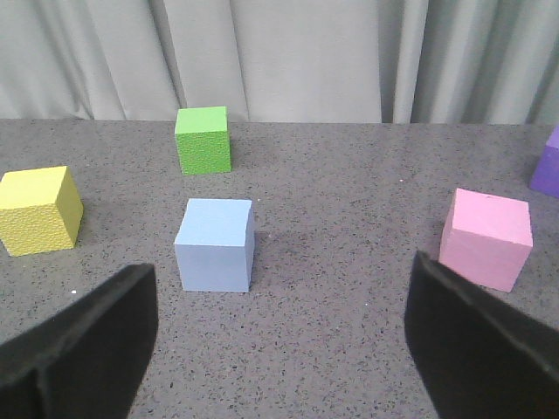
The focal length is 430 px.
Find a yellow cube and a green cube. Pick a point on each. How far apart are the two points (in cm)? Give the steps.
Yellow cube: pixel (39, 210), depth: about 40.2 cm
Green cube: pixel (203, 140), depth: about 50.7 cm
Difference across the image: about 15.4 cm
Depth difference = 50.7 - 40.2 = 10.5 cm
Total distance = sqrt(difference across the image^2 + depth difference^2) = sqrt(15.4^2 + 10.5^2) = 18.6 cm
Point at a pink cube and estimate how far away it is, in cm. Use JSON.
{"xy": [486, 238], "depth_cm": 36.0}
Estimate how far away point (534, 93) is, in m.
0.614
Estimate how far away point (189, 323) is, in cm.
36.6
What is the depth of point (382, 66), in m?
0.602
